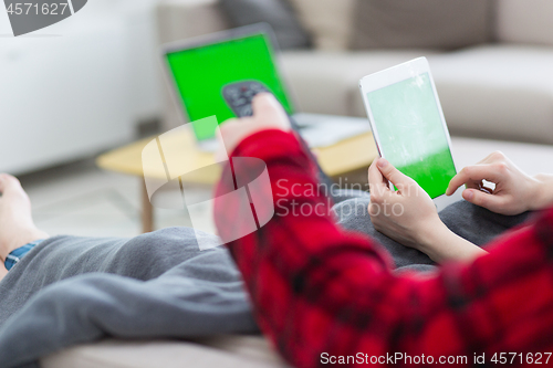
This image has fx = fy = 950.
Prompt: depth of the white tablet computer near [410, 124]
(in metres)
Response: 1.347 m

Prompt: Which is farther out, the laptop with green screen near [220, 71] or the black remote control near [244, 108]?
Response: the laptop with green screen

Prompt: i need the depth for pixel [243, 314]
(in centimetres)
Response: 102.6 cm

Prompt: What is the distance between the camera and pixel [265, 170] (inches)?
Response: 37.9 in

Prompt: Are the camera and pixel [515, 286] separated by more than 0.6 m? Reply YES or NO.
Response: YES

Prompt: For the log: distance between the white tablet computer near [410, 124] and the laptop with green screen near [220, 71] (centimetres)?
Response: 97.9 cm

